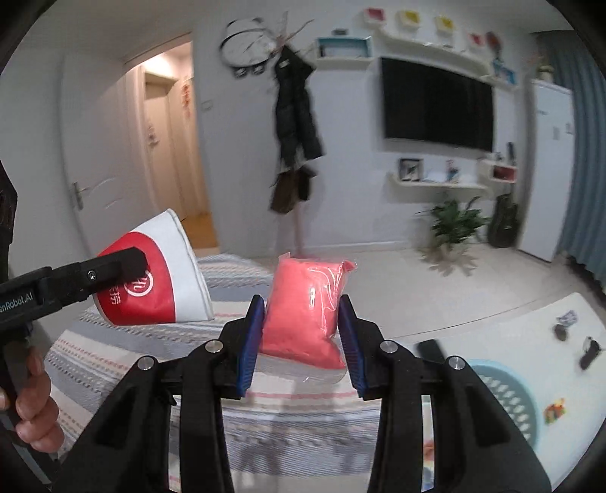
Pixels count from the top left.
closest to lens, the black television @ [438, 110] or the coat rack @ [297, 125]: The coat rack.
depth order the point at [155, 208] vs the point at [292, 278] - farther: The point at [155, 208].
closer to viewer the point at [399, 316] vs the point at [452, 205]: The point at [399, 316].
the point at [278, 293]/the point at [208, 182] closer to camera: The point at [278, 293].
